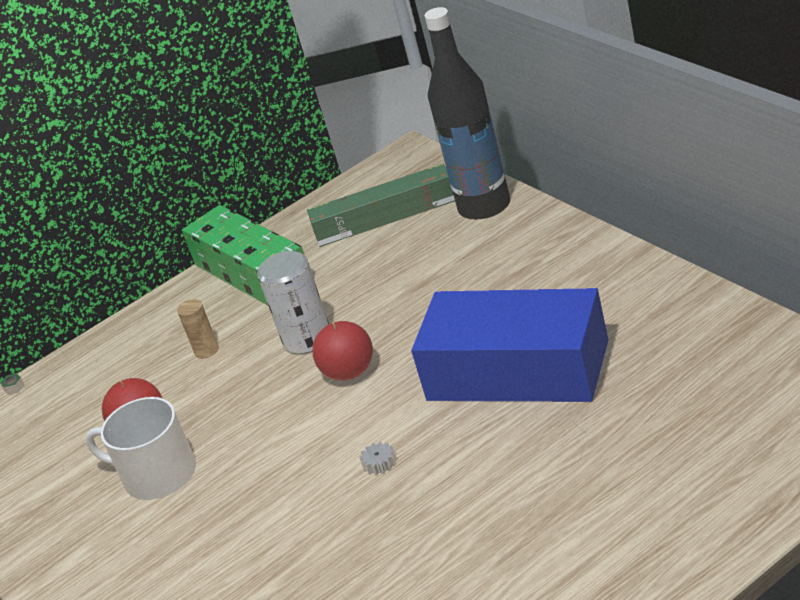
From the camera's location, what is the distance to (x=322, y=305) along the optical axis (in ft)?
6.781

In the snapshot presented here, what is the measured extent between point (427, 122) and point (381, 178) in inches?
42.12

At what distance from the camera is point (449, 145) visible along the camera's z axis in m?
2.159

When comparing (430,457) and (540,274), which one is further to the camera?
(540,274)

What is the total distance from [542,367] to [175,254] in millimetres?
961

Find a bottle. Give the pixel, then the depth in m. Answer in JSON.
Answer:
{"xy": [464, 126], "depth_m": 2.133}

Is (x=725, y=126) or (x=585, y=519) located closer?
(x=585, y=519)

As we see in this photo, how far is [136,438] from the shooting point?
1968 mm

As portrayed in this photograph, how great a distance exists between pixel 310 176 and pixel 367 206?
52.5 centimetres

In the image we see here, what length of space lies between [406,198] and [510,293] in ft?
1.194

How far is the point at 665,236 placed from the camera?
2.181m

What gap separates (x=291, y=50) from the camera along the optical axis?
103.62 inches

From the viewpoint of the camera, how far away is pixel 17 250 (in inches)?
96.97

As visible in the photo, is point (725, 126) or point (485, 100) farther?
point (485, 100)

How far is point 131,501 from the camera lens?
6.316ft

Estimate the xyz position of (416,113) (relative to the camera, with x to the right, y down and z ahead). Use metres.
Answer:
(0.035, -0.399, 3.457)

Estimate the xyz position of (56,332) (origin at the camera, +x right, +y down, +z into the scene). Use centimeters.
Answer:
(-54.5, 5.2, 255.9)

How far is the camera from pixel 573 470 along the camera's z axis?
178.8cm

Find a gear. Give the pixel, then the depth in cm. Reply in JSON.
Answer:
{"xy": [378, 458], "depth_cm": 185.8}
